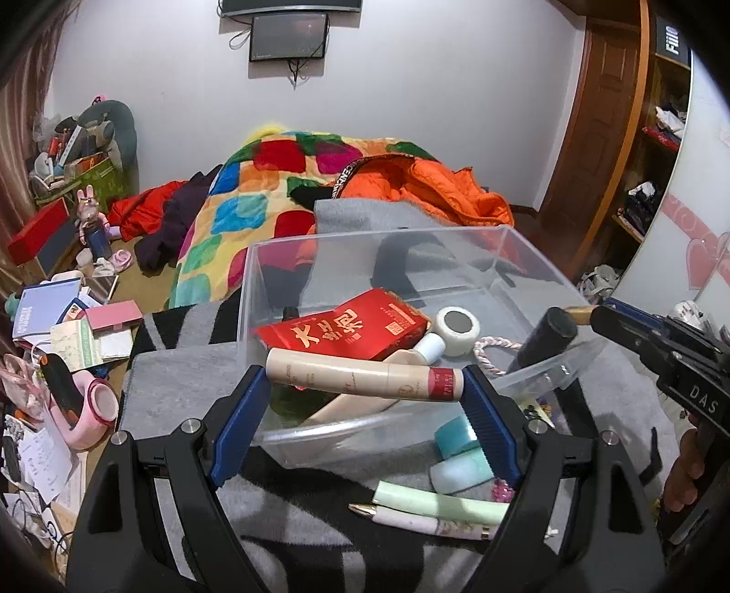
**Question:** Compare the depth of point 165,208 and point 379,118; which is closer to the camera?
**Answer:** Point 165,208 is closer.

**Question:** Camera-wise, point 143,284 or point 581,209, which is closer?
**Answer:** Point 143,284 sits closer.

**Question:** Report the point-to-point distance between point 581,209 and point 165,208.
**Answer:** They're about 250.3 cm apart.

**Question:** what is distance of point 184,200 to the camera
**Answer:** Close to 70.6 cm.

